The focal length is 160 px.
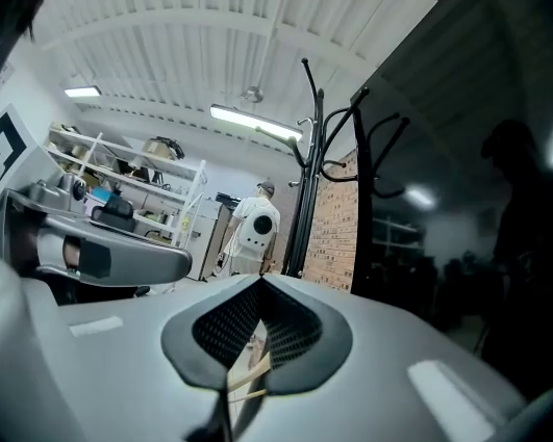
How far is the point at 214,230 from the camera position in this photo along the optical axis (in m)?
2.865

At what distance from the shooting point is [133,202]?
2.606m

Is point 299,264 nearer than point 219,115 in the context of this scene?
Yes

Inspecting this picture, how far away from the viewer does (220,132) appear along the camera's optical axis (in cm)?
223.3

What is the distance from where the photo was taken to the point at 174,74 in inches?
45.89

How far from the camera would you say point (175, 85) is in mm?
1344

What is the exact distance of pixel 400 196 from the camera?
0.820 feet

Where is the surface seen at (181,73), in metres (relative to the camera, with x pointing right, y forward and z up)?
(-1.105, 1.166, 1.718)

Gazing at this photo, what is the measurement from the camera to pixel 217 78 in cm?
126.3

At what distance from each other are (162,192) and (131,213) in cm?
45.6

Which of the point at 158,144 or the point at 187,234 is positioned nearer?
the point at 158,144

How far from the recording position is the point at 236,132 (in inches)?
85.07

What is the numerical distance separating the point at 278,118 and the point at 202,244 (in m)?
2.525

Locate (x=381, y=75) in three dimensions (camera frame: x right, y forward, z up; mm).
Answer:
(300, 277, 380)

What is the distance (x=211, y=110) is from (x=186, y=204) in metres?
1.070

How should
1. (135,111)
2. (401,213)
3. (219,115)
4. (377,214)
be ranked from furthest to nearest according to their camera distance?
(135,111), (219,115), (377,214), (401,213)

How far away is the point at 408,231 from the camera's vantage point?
0.227 meters

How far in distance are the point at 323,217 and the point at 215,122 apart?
82.57 inches

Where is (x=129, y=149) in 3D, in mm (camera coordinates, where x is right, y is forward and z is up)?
(-1908, 1409, 878)

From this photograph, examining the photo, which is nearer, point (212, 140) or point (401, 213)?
point (401, 213)

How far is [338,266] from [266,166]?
182.7 cm

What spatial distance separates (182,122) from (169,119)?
289 mm

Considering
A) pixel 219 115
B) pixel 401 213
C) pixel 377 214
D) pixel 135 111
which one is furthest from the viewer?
pixel 135 111
